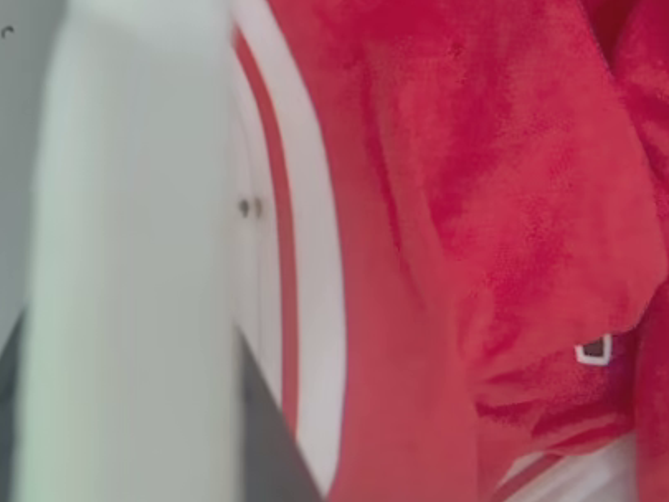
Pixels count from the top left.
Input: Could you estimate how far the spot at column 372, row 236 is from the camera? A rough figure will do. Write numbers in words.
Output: Eight inches
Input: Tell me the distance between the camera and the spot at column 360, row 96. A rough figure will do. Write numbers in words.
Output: Eight inches
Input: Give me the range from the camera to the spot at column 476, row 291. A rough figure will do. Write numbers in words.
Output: Eight inches
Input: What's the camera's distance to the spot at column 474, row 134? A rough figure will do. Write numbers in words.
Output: Eight inches
